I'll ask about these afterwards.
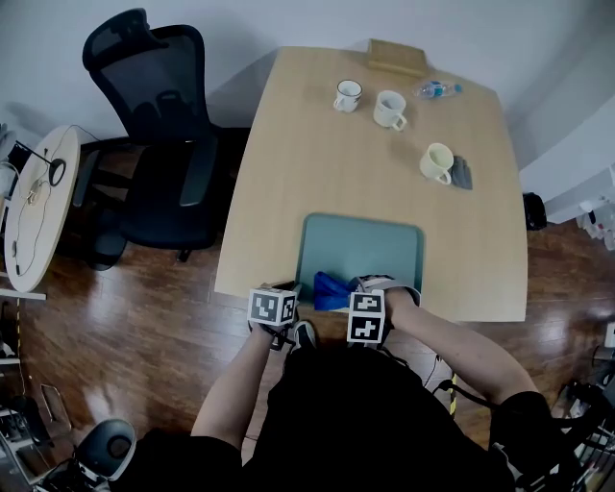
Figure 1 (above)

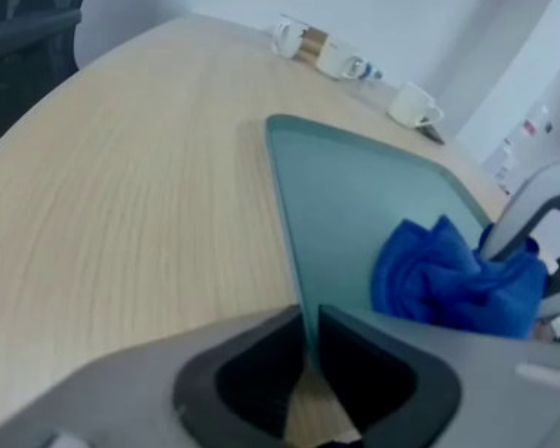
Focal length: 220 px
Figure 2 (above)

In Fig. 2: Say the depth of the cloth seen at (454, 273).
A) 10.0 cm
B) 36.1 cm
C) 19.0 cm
A) 10.0 cm
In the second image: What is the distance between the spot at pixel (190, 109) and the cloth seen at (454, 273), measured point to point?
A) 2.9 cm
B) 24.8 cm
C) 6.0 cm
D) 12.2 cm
B) 24.8 cm
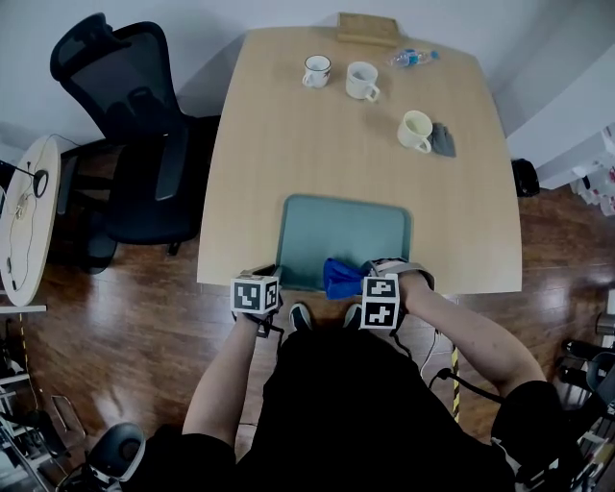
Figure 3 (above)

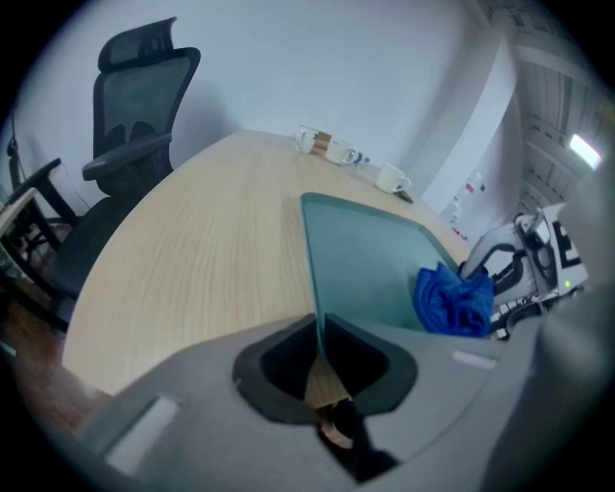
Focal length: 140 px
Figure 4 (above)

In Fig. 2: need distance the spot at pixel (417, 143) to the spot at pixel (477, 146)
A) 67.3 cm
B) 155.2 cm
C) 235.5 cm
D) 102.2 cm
D) 102.2 cm
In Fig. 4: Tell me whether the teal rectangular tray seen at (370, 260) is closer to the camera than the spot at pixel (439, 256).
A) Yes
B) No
A) Yes
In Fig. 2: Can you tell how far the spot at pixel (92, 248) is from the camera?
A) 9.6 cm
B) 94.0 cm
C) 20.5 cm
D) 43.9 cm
A) 9.6 cm
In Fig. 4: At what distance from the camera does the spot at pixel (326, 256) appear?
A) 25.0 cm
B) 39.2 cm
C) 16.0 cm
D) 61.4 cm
C) 16.0 cm
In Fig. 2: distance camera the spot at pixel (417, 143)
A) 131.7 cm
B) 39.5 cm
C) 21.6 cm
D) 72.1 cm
B) 39.5 cm
